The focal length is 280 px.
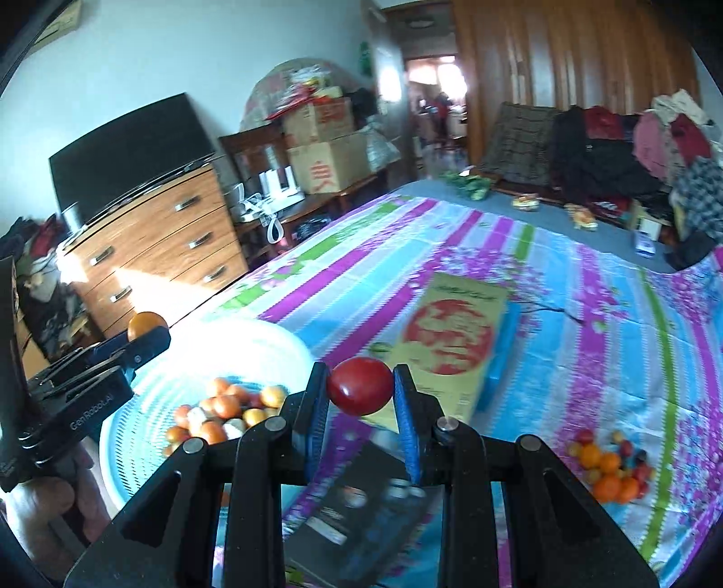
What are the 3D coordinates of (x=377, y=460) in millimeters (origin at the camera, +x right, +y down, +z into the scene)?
(17, 161, 248)

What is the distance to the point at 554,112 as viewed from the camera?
1.13m

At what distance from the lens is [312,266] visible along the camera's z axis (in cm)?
72.4

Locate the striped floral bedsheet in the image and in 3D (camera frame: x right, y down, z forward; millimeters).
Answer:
[564, 343], at (392, 81, 425)

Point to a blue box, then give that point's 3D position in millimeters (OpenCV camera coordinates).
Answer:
[499, 357], at (185, 74, 333)

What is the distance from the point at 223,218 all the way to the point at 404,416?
1.29m

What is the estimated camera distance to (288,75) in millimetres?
1369

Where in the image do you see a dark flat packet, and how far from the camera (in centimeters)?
[361, 511], 20.7 centimeters

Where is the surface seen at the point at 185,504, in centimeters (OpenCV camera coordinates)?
(-4.1, 4.7, 4.2)

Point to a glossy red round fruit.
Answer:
(360, 385)

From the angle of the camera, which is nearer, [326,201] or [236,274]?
[236,274]

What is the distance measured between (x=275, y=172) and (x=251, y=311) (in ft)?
3.73

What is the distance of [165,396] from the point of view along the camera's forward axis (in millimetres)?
355

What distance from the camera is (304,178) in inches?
62.27

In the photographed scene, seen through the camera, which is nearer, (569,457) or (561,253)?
(569,457)

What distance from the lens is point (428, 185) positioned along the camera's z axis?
1.18 meters

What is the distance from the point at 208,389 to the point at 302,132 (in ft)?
5.14

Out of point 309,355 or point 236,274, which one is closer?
point 309,355

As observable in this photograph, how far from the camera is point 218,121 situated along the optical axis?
4.003 feet

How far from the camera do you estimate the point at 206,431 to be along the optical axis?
1.002 ft

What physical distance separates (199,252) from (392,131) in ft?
5.98
